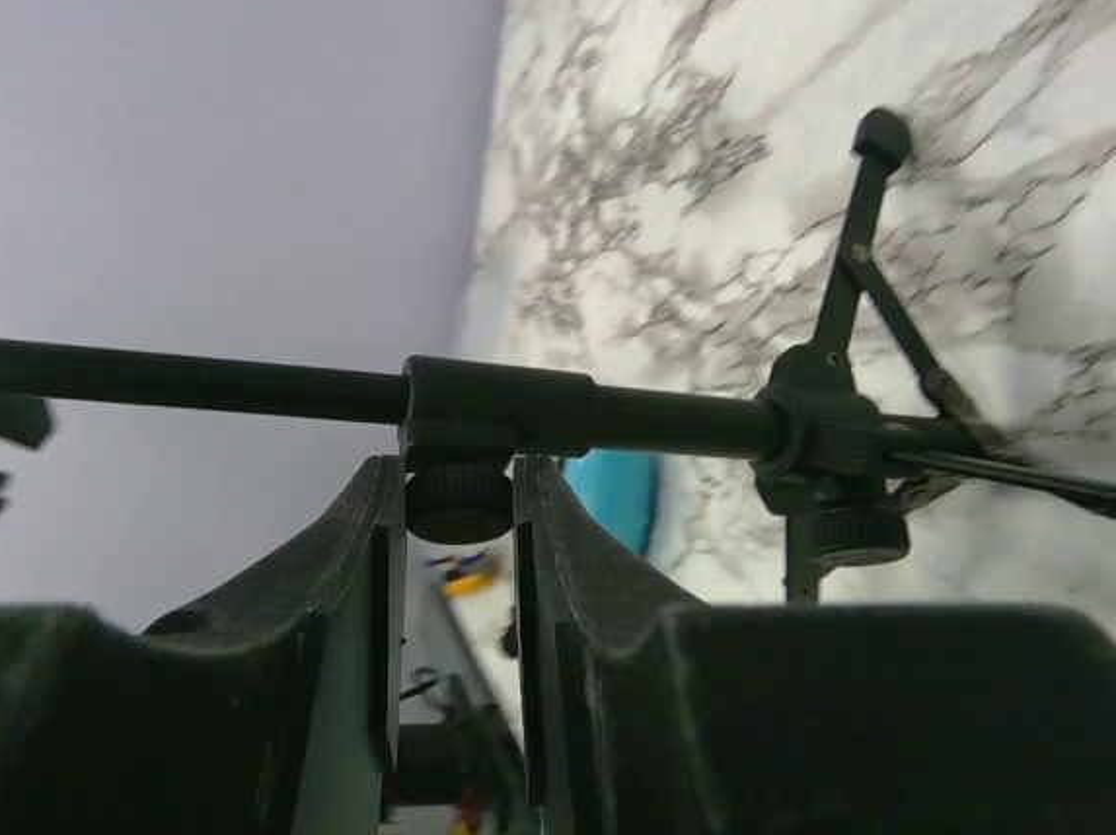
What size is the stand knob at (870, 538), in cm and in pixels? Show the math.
Physical size ≈ 2.1 cm
Endpoints: (811, 538), (908, 538)
Apparent size = 908 - 811 = 97 px
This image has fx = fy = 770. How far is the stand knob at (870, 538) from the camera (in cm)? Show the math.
Depth = focal length · physical size / apparent size = 770 · 2.1 / 97 = 16.7 cm
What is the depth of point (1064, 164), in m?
0.189
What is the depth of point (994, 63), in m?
0.212
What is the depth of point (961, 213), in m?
0.218
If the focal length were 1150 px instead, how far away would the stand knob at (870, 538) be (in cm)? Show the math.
Depth = focal length · physical size / apparent size = 1150 · 2.1 / 97 = 24.9 cm
